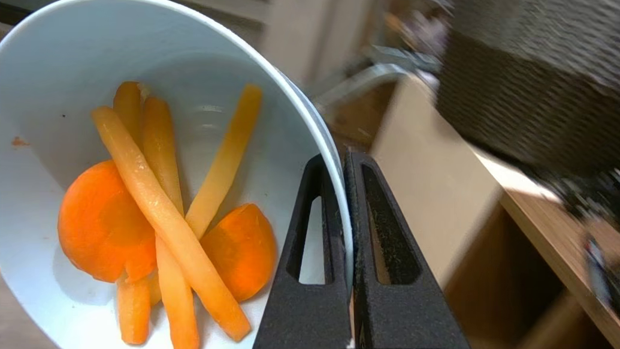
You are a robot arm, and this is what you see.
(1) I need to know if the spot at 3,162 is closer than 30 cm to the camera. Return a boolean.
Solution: True
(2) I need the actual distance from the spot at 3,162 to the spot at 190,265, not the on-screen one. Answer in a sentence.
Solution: The distance from the spot at 3,162 to the spot at 190,265 is 7 cm.
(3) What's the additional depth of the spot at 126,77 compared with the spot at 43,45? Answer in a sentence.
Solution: The range offset of the spot at 126,77 beyond the spot at 43,45 is 3 cm.
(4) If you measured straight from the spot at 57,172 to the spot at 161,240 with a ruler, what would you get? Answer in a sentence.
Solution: The spot at 161,240 lies at a distance from the spot at 57,172 of about 5 cm.
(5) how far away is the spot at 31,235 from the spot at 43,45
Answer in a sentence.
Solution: The spot at 31,235 lies at a distance from the spot at 43,45 of about 7 cm.
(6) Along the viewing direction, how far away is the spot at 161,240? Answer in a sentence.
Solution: From the lens, the spot at 161,240 is about 14 cm away.
